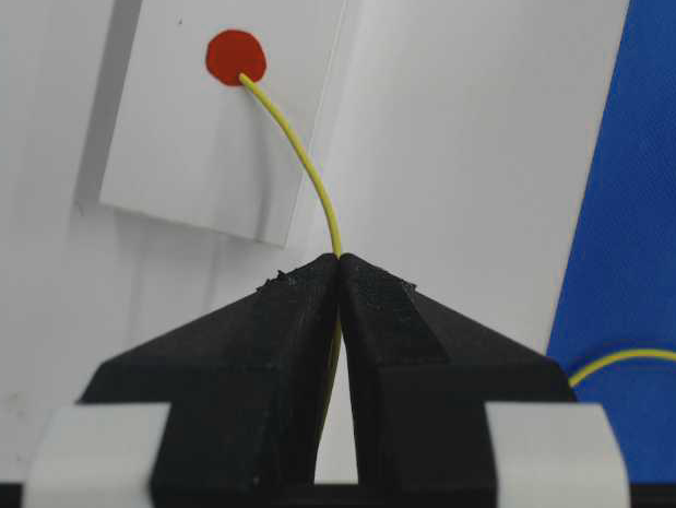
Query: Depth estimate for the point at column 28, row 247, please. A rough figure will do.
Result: The distance from the camera to the point at column 28, row 247 is 0.22 metres.
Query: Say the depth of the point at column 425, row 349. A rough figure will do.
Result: The point at column 425, row 349 is at a depth of 0.09 metres.
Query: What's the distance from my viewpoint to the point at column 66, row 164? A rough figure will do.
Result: In this image, the depth of the point at column 66, row 164 is roughly 0.21 metres.
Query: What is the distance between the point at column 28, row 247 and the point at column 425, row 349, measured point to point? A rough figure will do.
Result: A string stretched from the point at column 28, row 247 to the point at column 425, row 349 would measure 0.17 metres.
